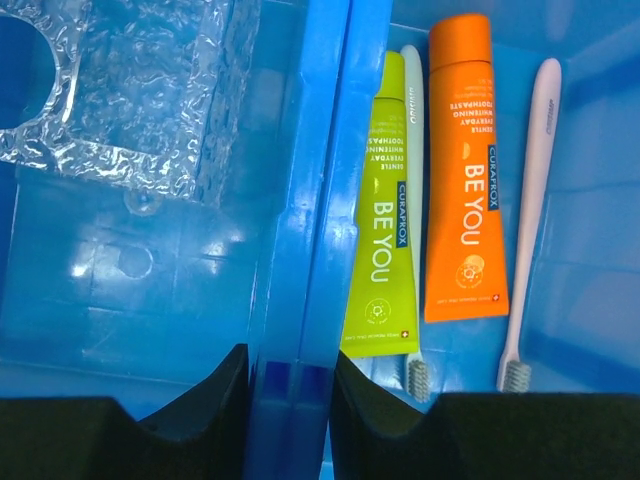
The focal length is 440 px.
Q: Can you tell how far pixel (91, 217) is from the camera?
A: 8.6 inches, roughly.
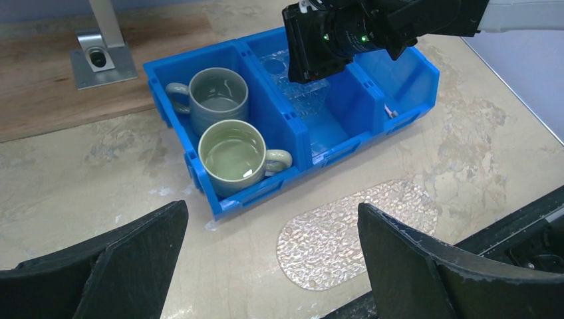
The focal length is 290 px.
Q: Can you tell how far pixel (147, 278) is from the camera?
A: 4.1 inches, roughly.
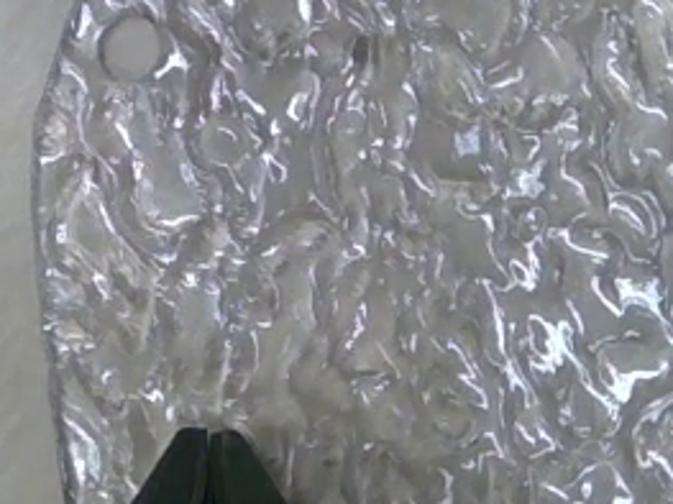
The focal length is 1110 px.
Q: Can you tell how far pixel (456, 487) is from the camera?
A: 6.3 inches, roughly.
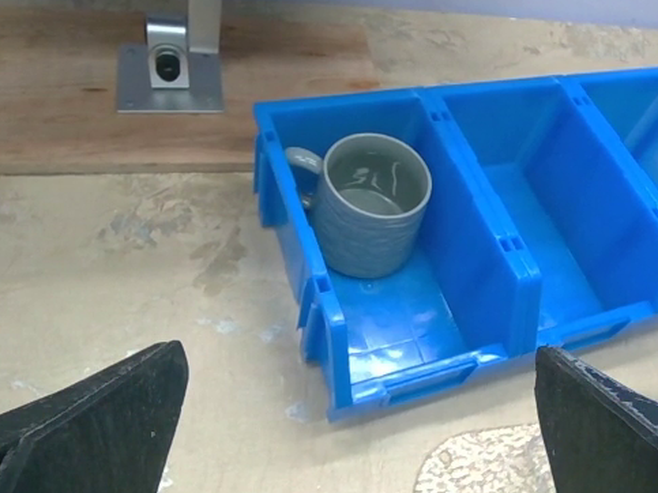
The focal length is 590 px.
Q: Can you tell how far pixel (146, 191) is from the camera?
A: 21.6 inches, roughly.
